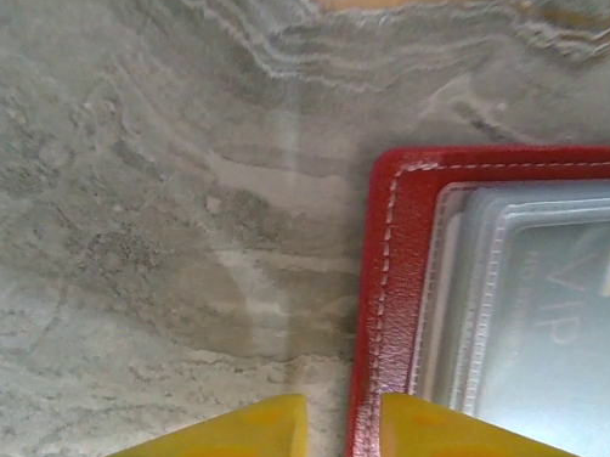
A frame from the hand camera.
Lining up the fingers on the red card holder located at (x=410, y=178) means moving them 1 cm right and 5 cm up.
